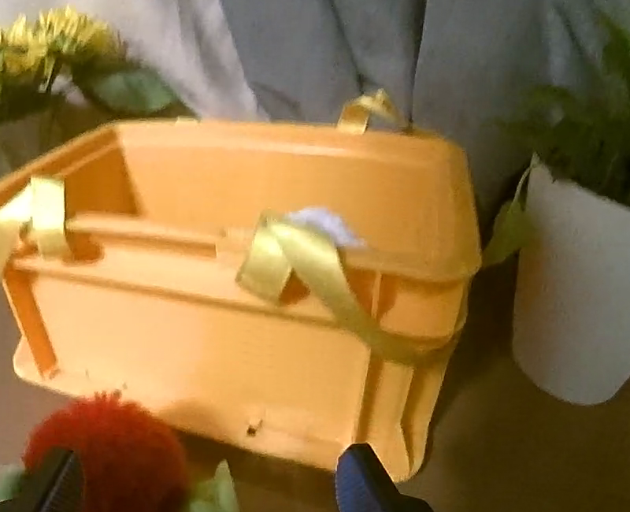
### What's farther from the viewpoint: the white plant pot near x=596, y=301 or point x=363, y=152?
Point x=363, y=152 is the farther one.

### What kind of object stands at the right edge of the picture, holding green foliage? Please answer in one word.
Pot

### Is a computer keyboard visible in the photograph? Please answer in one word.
No

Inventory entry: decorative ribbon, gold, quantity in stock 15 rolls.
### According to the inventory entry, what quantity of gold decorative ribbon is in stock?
The quantity in stock is 15 rolls.

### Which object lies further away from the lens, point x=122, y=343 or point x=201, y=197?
Probably point x=201, y=197.

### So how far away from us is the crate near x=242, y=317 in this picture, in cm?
The camera is 22.9 cm from the crate near x=242, y=317.

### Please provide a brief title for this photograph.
Ribbon-Trimmed Container Among Plants

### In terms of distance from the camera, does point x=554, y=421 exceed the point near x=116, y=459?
yes

